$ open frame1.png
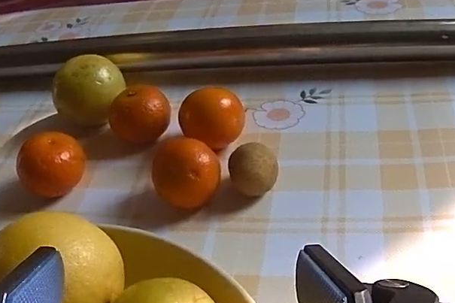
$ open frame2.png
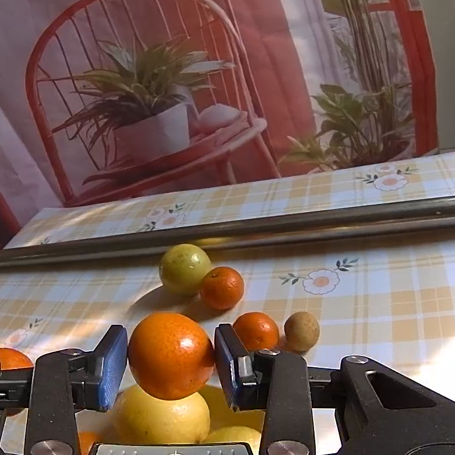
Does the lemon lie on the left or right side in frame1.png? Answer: left
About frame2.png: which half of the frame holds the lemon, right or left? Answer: left
